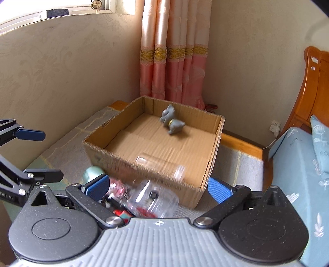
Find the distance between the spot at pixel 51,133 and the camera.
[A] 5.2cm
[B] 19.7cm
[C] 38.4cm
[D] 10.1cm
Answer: C
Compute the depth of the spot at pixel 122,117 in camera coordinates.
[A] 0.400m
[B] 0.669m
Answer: A
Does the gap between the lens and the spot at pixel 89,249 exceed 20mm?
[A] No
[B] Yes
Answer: B
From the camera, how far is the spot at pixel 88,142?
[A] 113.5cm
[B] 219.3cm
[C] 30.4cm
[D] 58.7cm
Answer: C
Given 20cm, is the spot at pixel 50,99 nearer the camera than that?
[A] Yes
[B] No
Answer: B
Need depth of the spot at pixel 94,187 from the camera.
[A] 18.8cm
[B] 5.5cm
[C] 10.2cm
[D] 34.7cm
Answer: C
